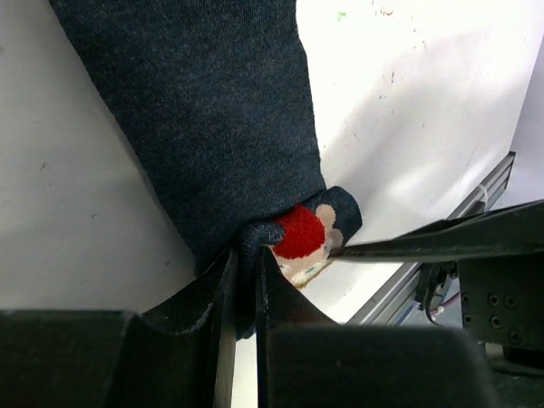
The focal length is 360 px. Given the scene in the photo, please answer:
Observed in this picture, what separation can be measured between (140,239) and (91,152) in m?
0.03

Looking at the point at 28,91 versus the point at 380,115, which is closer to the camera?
the point at 28,91

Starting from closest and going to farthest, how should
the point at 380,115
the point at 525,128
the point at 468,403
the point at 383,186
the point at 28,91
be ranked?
the point at 468,403 → the point at 28,91 → the point at 380,115 → the point at 383,186 → the point at 525,128

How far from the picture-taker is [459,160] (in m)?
0.38

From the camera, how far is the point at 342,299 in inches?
10.28

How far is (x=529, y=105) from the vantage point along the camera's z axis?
57.7cm

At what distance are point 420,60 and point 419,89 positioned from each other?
0.067 ft

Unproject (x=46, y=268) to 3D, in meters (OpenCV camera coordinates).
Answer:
(-0.064, 0.018, 0.098)

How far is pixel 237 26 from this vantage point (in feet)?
0.39

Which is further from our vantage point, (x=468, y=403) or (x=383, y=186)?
(x=383, y=186)

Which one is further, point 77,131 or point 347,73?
point 347,73

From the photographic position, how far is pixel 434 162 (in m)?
0.32

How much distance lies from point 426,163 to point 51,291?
291 millimetres

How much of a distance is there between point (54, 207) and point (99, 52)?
0.04 m

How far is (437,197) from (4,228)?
1.187ft

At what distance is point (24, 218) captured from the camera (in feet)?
0.30

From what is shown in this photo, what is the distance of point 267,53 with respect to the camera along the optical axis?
13.0 cm

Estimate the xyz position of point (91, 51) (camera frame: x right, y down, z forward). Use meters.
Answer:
(-0.045, -0.038, 0.088)

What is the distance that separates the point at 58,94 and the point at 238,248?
0.08 m

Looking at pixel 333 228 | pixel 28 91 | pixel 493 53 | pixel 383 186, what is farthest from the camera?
pixel 493 53

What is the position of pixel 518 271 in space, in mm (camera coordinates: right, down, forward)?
(108, 30, 156)

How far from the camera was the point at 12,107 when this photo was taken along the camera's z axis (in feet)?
0.27

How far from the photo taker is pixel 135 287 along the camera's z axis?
0.405 ft
